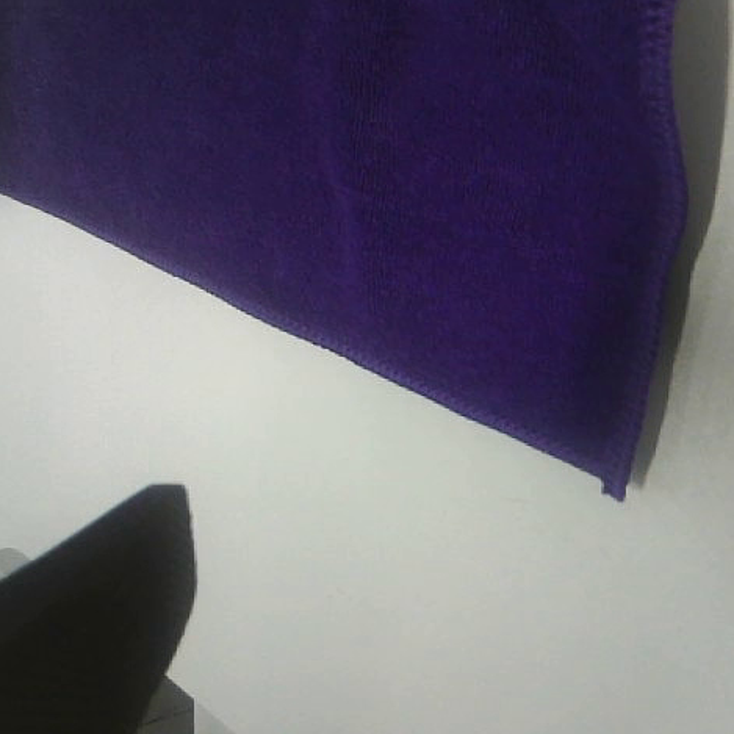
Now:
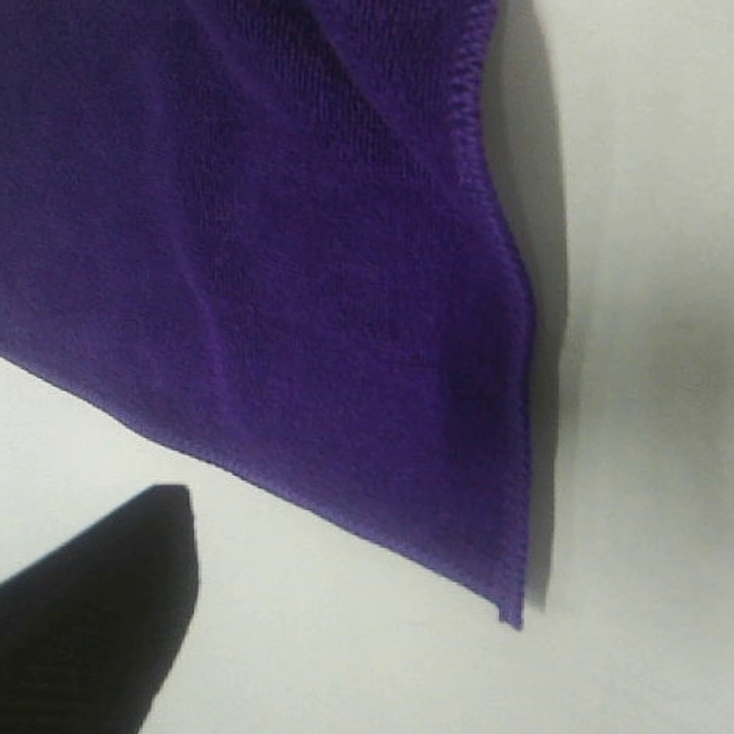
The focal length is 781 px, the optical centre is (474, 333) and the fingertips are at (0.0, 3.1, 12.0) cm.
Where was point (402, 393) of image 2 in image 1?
[533, 289]
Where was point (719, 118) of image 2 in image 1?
out of view
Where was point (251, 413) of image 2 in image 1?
[376, 303]
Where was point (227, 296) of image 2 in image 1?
[371, 192]
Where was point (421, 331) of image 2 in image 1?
[564, 232]
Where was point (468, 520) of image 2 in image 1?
[583, 404]
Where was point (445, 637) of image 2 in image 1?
[543, 508]
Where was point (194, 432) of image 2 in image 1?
[312, 319]
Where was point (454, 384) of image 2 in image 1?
[589, 281]
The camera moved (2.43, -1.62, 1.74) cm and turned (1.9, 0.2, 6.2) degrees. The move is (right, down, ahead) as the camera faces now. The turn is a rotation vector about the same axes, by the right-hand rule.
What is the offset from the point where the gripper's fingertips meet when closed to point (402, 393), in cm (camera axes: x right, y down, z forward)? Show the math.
Match in image 1: (533, 289)
Lens distortion: small
Corrected for the turn = (533, 289) rotated by (-1.9, -0.2, -6.2) degrees = (526, 309)
Disparity in x = 526 − 402 = 124 px
Pixels from centre = 526 − 474 = 52 px
Depth = (focal length × move right − pixels from centre × move ahead) / disparity = (781 × 2.43 − 52 × 1.74) / 124 = (1897.83 − 90.48) / 124 = 1807.35 / 124 = 14.6 cm
Right of the camera = (x − centre x) × depth / focal length = (402 − 474) × 14.6 / 781 = -1.3 cm
Down from the camera = (y − centre y) × depth / focal length = (393 − 333) × 14.6 / 781 = 1.1 cm
From the fingertips = (right, down, depth) − fingertips = (-1.3, 1.1, 14.6) − (0.0, 3.1, 12.0) = (-1.3, -2.0, 2.6) cm
Would the fingertips close on that exact spot? no
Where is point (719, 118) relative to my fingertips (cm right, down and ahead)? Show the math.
Match in image 1: out of view, so can't triangulate
Depth by eye ≈ 10.1 cm
Right of the camera = (x − centre x) × depth / focal length = (719 − 474) × 10.1 / 781 = 3.2 cm
Down from the camera = (y − centre y) × depth / focal length = (118 − 333) × 10.1 / 781 = -2.8 cm
From the fingertips = (right, down, depth) − fingertips = (3.2, -2.8, 10.1) − (0.0, 3.1, 12.0) = (3.2, -5.9, -1.9) cm
Would the fingertips close on that exact spot? no
